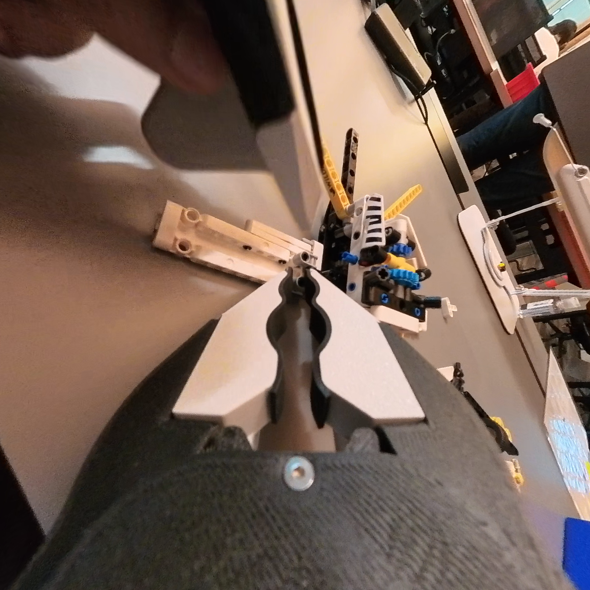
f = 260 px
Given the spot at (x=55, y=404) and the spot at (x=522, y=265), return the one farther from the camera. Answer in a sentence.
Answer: When the spot at (x=55, y=404) and the spot at (x=522, y=265) are compared by camera distance, the farther is the spot at (x=522, y=265).
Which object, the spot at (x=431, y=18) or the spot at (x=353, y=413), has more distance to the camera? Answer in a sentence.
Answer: Between the spot at (x=431, y=18) and the spot at (x=353, y=413), the object deeper in the scene is the spot at (x=431, y=18).
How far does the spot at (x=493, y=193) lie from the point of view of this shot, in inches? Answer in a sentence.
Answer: The spot at (x=493, y=193) appears at a camera distance of 63.0 inches.
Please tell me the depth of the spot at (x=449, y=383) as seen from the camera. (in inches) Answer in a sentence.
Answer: From where the picture was taken, the spot at (x=449, y=383) is about 2.8 inches away.
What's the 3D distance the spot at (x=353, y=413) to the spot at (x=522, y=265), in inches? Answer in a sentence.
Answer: The spot at (x=522, y=265) lies at a distance from the spot at (x=353, y=413) of about 90.1 inches.
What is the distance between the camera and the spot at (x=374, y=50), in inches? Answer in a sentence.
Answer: The photo places the spot at (x=374, y=50) at a depth of 15.3 inches.
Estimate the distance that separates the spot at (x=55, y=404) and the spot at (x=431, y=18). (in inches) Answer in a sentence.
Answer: The real-world distance between the spot at (x=55, y=404) and the spot at (x=431, y=18) is approximately 84.2 inches.
